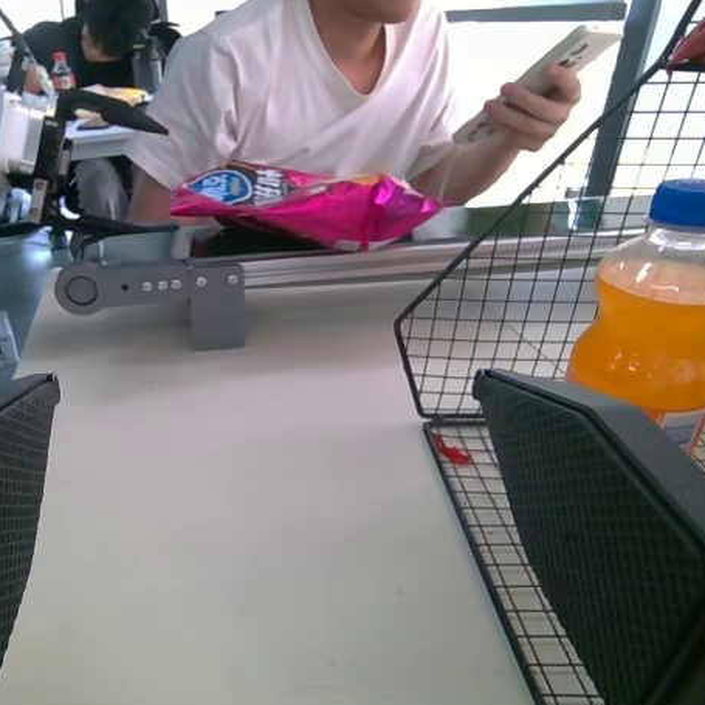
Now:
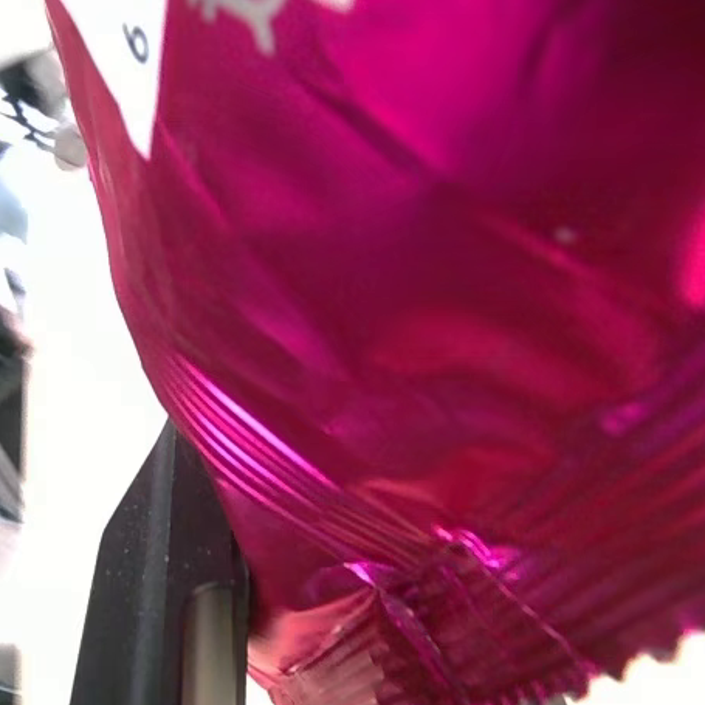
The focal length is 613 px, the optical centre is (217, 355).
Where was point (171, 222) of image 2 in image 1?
moved
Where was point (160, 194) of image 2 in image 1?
moved
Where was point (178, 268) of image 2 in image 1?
moved
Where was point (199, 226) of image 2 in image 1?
moved
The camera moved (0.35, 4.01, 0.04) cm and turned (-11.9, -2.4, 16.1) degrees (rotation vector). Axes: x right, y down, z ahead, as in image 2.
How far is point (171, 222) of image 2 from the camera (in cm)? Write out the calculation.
In image 1: it moved, so can't triangulate
Estimated depth ≈ 6.1 cm
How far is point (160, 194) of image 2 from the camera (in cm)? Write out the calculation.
In image 1: it moved, so can't triangulate
Estimated depth ≈ 6.0 cm
